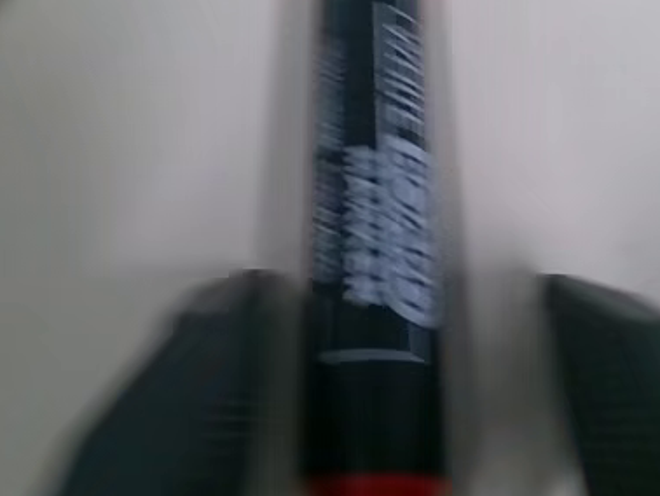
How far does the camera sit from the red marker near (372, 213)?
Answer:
~93 millimeters
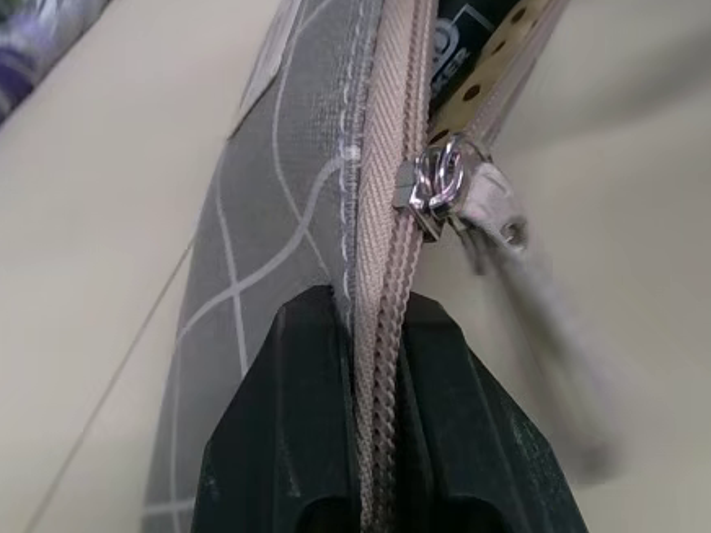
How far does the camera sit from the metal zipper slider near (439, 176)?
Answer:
~81 millimeters
